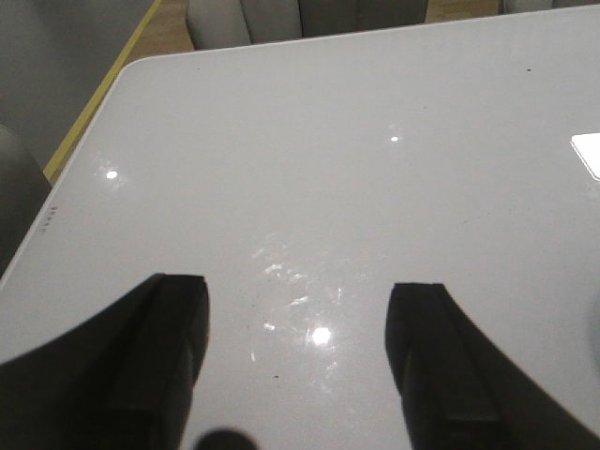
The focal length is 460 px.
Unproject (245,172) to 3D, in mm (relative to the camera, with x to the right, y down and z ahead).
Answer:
(-67, -39, 556)

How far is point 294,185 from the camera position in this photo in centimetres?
52.7

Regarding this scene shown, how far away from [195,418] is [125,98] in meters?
0.53

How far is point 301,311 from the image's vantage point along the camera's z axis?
40.4 cm

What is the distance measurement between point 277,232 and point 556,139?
0.34 m

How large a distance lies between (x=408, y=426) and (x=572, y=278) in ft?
1.21

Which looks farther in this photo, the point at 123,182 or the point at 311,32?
the point at 311,32

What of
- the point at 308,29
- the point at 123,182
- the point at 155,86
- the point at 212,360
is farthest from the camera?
the point at 308,29

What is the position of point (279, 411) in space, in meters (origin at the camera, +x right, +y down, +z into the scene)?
(-0.016, 0.154, 0.345)

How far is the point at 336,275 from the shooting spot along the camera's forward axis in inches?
16.86

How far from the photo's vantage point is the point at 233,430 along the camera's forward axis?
0.34 m

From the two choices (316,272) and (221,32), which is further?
(221,32)

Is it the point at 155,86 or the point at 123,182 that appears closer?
the point at 123,182

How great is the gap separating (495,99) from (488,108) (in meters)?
0.02

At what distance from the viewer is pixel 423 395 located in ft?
0.27

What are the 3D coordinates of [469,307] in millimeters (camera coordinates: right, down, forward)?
(141, 87, 386)

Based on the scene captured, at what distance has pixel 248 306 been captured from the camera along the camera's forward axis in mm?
416

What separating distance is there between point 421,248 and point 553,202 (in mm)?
144

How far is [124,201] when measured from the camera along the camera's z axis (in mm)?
544

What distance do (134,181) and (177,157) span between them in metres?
0.06

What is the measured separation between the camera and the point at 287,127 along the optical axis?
61.3 cm

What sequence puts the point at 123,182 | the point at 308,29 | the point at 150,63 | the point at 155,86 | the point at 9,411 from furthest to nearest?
the point at 308,29
the point at 150,63
the point at 155,86
the point at 123,182
the point at 9,411

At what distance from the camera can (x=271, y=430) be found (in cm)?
33.6
